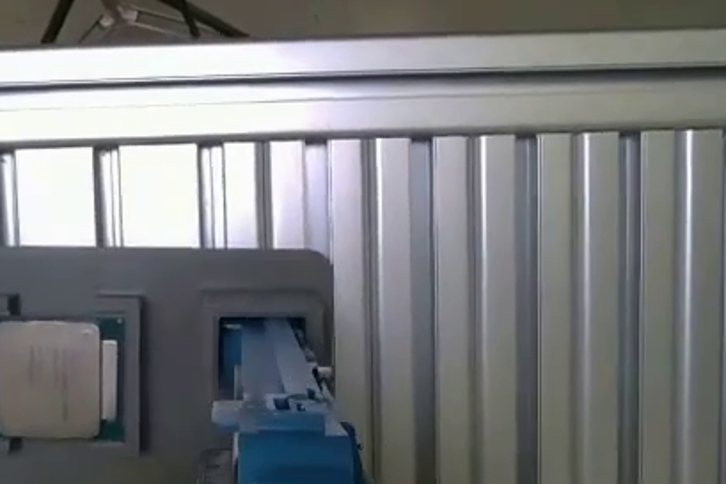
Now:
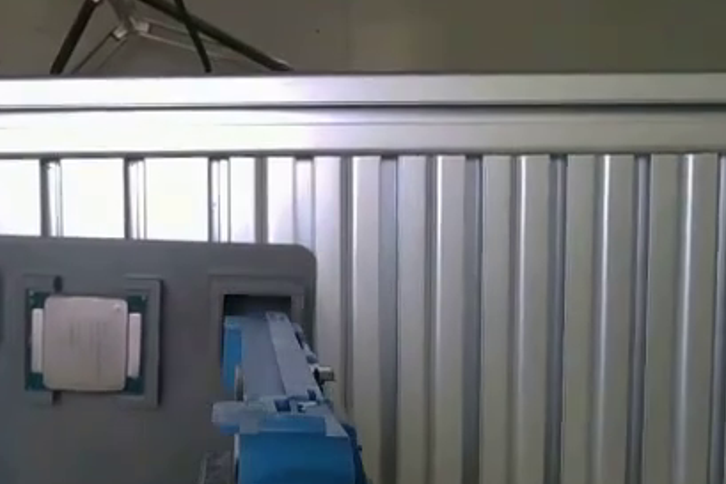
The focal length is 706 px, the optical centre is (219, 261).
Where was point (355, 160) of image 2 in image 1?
[379, 143]
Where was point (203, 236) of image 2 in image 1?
[193, 242]
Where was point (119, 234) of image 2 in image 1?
[91, 242]
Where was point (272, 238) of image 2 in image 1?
[278, 243]
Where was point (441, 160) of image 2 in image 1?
[484, 141]
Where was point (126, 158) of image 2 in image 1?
[97, 147]
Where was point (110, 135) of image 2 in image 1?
[76, 119]
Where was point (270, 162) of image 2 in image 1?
[274, 148]
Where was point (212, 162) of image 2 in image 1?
[202, 149]
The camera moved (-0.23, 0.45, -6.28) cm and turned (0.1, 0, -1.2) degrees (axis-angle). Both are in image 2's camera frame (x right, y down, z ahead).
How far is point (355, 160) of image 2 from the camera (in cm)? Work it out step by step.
Same point in image 1: (379, 143)
Lens distortion: small
With the camera's turn undone = (379, 143) rotated by (-0.1, 0, 1.2) degrees = (381, 148)
Parallax in x = 381 - 355 = 26 px
Pixels from centre = 381 - 219 = 162 px
Depth = (focal length * move right - pixels from centre * move ahead) / parallax = (706 * (-0.23) - 162 * (-6.28)) / 26 = (-162.38 - (-1017.36)) / 26 = 854.98 / 26 = 32.9 cm
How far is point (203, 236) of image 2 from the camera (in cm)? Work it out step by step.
Same point in image 1: (193, 242)
Lens distortion: small
With the camera's turn undone = (193, 242) rotated by (-0.1, 0, 1.2) degrees = (193, 243)
Parallax in x = 193 - 203 = -10 px
Pixels from centre = 193 - 219 = -26 px
Depth = (focal length * move right - pixels from centre * move ahead) / parallax = (706 * (-0.23) - (-26) * (-6.28)) / (-10) = (-162.38 - 163.28) / (-10) = -325.66 / (-10) = 32.6 cm
